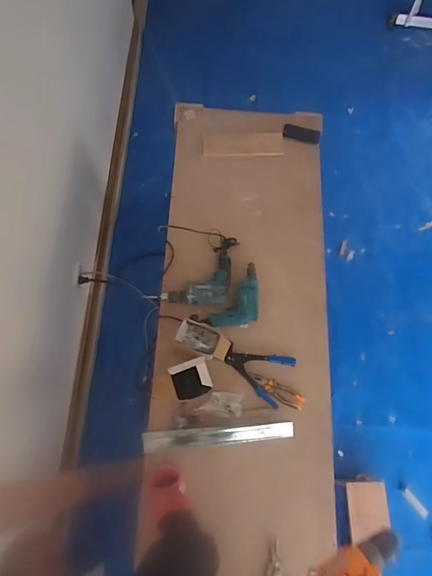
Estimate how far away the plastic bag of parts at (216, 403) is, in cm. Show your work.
Edges: (197, 408), (239, 417)
True size across the line of sight ≈ 14.2 cm
Size in the image = √((239 − 197)² + (417 − 408)²) = 43 px
Focal length ≈ 400 px
Distance = focal length × true size ÷ size in the image = 400 × 14.2 ÷ 43 = 132.1 cm
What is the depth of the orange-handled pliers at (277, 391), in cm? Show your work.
Edges: (251, 376), (304, 402)
True size across the line of sight ≈ 19.9 cm
Size in the image = √((304 − 251)² + (402 − 376)²) = 59 px
Distance = focal length × true size ÷ size in the image = 400 × 19.9 ÷ 59 = 134.9 cm
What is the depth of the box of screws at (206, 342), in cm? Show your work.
Edges: (179, 328), (228, 351)
True size across the line of sight ≈ 18.4 cm
Size in the image = √((228 − 179)² + (351 − 328)²) = 54 px
Distance = focal length × true size ÷ size in the image = 400 × 18.4 ÷ 54 = 136.3 cm
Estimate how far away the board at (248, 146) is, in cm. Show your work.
Edges: (202, 144), (283, 144)
True size across the line of sight ≈ 33.1 cm
Size in the image = 283 − 202 = 81 px
Distance = focal length × true size ÷ size in the image = 400 × 33.1 ÷ 81 = 163.5 cm
